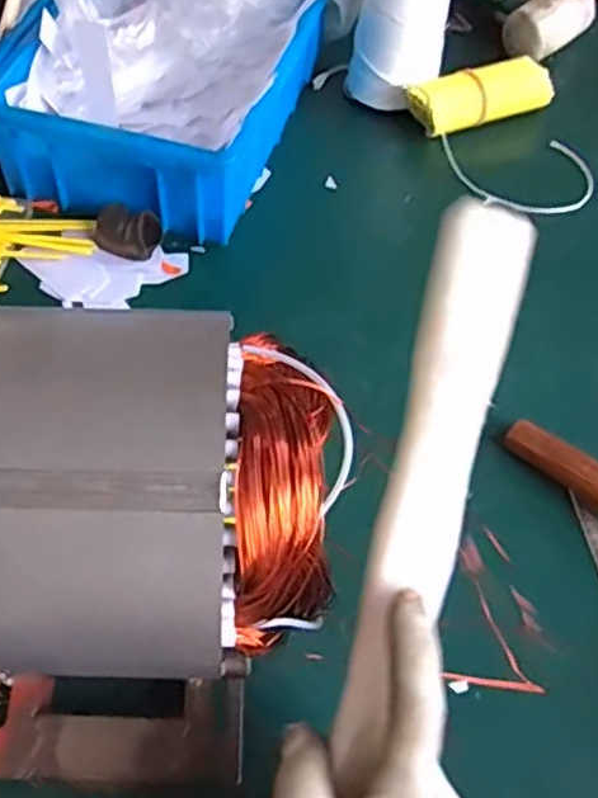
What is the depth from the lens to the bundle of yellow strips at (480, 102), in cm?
64.5
